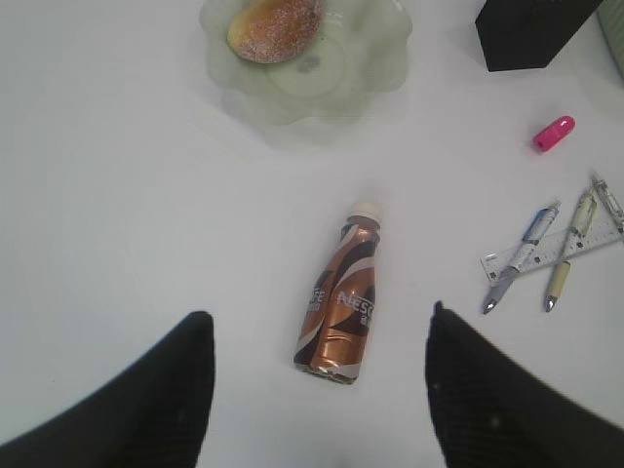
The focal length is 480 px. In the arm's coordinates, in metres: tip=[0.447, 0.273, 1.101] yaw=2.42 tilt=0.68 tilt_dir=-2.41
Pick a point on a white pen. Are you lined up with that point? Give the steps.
White pen: pixel (544, 218)
Where the gripper would land if lowered vertically: (282, 365)
Offset right in the picture ≈ 0.265 m
Offset up in the picture ≈ 0.147 m
Picture right, in the arm's axes = (cos(yaw), sin(yaw)) = (cos(2.42), sin(2.42)) = (-0.751, 0.661)
Picture up, in the arm's axes = (-sin(yaw), cos(yaw)) = (-0.661, -0.751)
Move = offset right * picture right + offset up * picture up = 0.265 * (-0.751, 0.661) + 0.147 * (-0.661, -0.751) = (-0.296, 0.065) m
New position = tip + move = (0.447, 0.273) + (-0.296, 0.065) = (0.151, 0.338) m
Length of the move = sqrt((-0.296)^2 + 0.065^2) = 0.303 m
Lined up (within 0.02 m)? 0.303 >= 0.02, so no
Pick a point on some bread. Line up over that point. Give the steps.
Bread: pixel (271, 31)
Where the gripper would land if lowered vertically: (282, 365)
Offset right in the picture ≈ -0.021 m
Offset up in the picture ≈ 0.322 m
Picture right, in the arm's axes = (cos(yaw), sin(yaw)) = (cos(2.42), sin(2.42)) = (-0.751, 0.661)
Picture up, in the arm's axes = (-sin(yaw), cos(yaw)) = (-0.661, -0.751)
Move = offset right * picture right + offset up * picture up = -0.021 * (-0.751, 0.661) + 0.322 * (-0.661, -0.751) = (-0.197, -0.256) m
New position = tip + move = (0.447, 0.273) + (-0.197, -0.256) = (0.250, 0.017) m
Length of the move = sqrt((-0.197)^2 + (-0.256)^2) = 0.323 m
Lined up already (within 0.02 m)? 0.323 >= 0.02, so no
